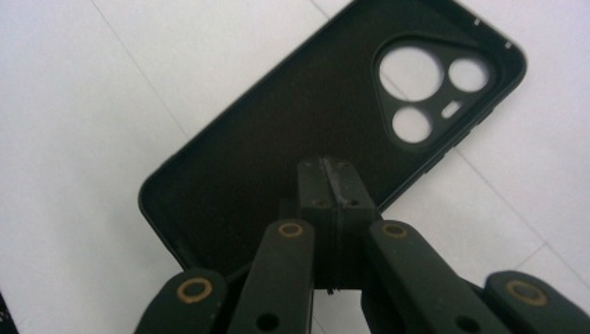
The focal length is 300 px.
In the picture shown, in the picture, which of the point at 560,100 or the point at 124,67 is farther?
the point at 124,67

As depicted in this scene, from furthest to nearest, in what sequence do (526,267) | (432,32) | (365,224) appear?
(432,32) → (526,267) → (365,224)

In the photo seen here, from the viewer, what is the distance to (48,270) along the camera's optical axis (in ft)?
0.457

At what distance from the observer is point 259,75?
0.150m

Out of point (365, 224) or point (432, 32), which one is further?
point (432, 32)

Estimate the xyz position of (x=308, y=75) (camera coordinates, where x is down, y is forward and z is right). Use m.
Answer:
(-0.044, 0.146, 0.007)

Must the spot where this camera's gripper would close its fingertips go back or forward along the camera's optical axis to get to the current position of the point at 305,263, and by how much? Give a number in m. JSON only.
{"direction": "back", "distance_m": 0.052}

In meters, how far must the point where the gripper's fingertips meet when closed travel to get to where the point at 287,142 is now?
0.035

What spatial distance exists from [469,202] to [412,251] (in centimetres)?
8.2

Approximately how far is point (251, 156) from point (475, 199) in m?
0.099

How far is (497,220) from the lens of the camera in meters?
0.126

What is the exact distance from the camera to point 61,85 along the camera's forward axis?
0.160 meters

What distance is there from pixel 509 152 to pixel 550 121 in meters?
0.023

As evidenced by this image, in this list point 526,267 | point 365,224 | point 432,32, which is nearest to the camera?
point 365,224

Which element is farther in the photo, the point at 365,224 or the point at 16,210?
the point at 16,210

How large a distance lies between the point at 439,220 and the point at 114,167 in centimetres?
15.2

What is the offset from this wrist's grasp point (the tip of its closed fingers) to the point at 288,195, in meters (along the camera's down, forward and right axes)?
(0.006, 0.022, -0.011)

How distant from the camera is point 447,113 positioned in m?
0.137

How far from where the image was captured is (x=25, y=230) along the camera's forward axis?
0.474 feet

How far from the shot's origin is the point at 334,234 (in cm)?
7.6

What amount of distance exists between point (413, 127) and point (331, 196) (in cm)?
7.6

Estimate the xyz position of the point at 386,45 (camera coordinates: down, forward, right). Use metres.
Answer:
(-0.059, 0.146, 0.044)

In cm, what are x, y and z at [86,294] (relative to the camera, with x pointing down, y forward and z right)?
(5.8, 13.5, -9.4)

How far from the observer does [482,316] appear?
0.046 m

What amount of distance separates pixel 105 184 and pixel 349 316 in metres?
0.128

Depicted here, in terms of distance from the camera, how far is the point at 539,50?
0.140m

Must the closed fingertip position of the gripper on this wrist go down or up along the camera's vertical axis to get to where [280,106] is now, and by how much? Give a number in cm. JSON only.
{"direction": "up", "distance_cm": 3.5}
